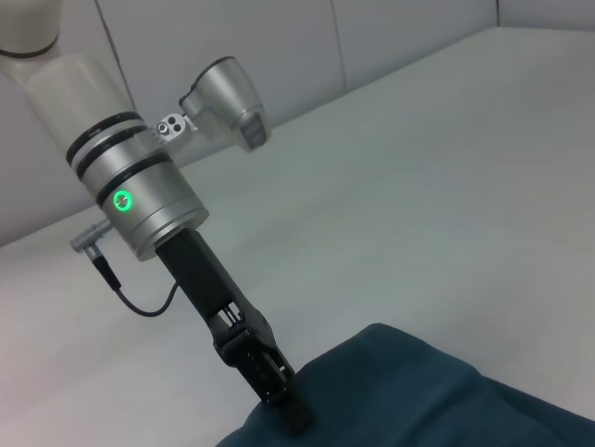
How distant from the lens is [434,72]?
1.12 m

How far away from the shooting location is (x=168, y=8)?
2.964 feet

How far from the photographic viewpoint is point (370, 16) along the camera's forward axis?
3.634 feet

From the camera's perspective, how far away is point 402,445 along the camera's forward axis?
40.2 centimetres

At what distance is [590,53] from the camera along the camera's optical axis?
1018mm

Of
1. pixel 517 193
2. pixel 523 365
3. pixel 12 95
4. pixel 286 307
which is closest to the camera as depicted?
pixel 523 365

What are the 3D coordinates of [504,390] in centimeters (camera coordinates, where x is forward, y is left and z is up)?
(43.3, -14.7, -11.8)

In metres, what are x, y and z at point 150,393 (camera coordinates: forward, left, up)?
(0.525, 0.127, -0.146)

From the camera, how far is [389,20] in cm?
113.8

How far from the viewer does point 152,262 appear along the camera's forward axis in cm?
72.7

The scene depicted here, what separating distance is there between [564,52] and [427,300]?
0.71m

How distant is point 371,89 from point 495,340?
2.337 ft

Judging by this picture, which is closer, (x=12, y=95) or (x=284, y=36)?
(x=12, y=95)

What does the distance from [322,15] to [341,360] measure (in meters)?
0.74

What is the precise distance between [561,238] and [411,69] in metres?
0.66

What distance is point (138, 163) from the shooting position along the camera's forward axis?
413 millimetres

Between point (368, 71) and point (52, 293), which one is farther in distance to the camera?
point (368, 71)

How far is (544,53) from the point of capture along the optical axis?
3.531 feet

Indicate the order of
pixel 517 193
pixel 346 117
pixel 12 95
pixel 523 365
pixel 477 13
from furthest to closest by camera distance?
1. pixel 477 13
2. pixel 346 117
3. pixel 12 95
4. pixel 517 193
5. pixel 523 365

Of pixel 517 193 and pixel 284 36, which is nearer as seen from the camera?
pixel 517 193

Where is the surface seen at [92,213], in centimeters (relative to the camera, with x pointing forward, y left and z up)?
(89.6, 30.0, 1.5)

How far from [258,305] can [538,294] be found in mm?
258

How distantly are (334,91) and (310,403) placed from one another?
0.78 m
